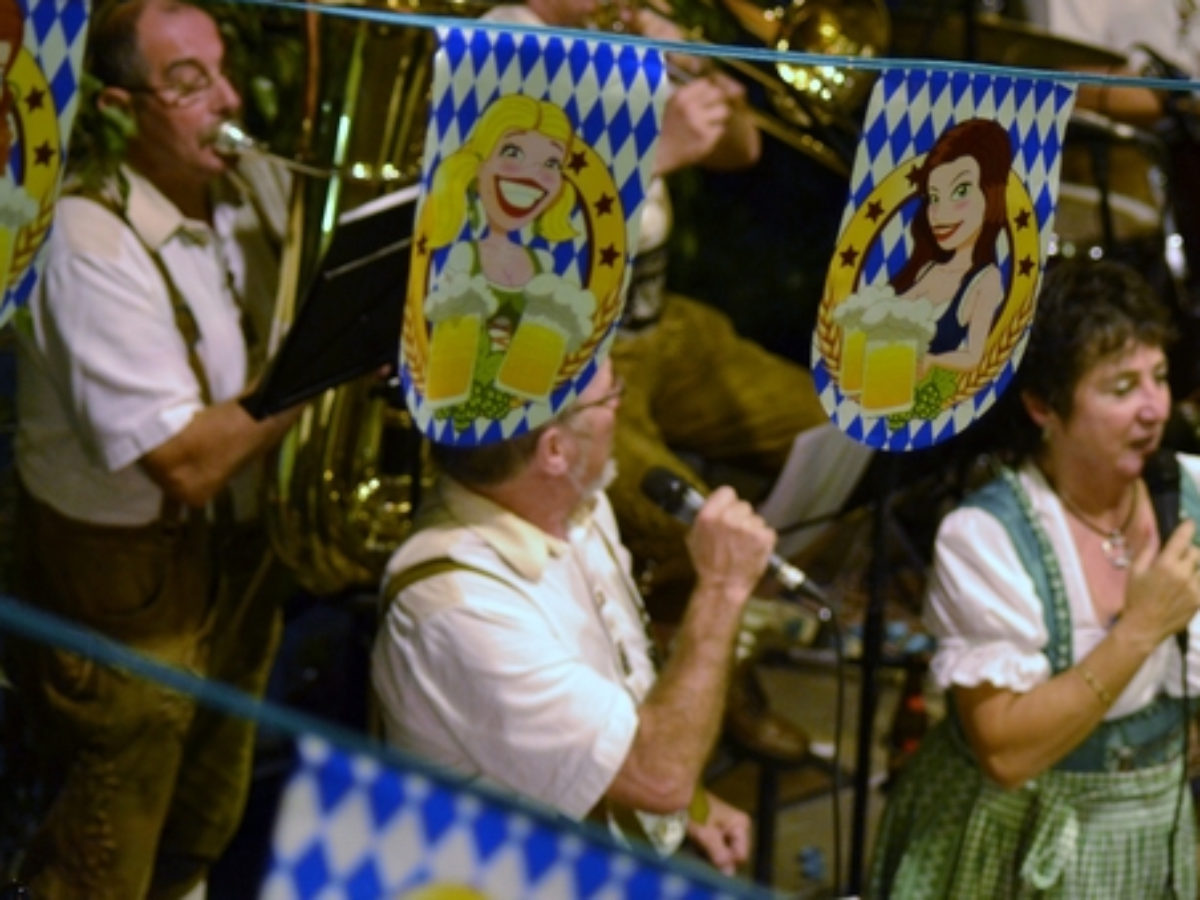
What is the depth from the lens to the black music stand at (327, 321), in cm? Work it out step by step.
Edge pixels: (412, 185), (293, 407)
Actual span across the view ≈ 29.5 cm
Span in pixels = √((412 - 293)² + (407 - 185)²) = 252 px
Focal length ≈ 4550 px
Depth = focal length × actual span / span in pixels = 4550 × 29.5 / 252 = 532.6 cm
